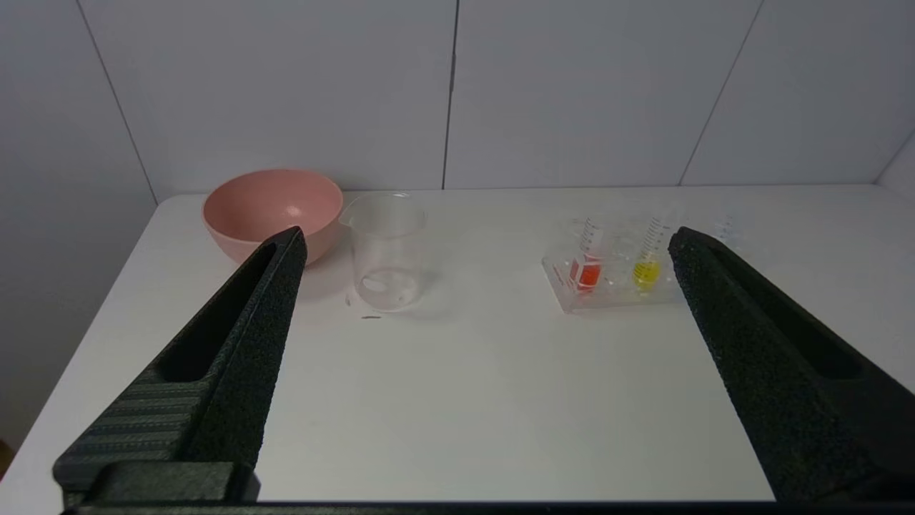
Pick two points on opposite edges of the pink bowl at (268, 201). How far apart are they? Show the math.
Physical span ≈ 14.4 cm
Opposite edges: (202, 214), (337, 217)
Span in the image = √((337 − 202)² + (217 − 214)²) = 135 px
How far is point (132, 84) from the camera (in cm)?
53.2
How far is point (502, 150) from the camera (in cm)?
66.7
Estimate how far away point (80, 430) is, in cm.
37.5
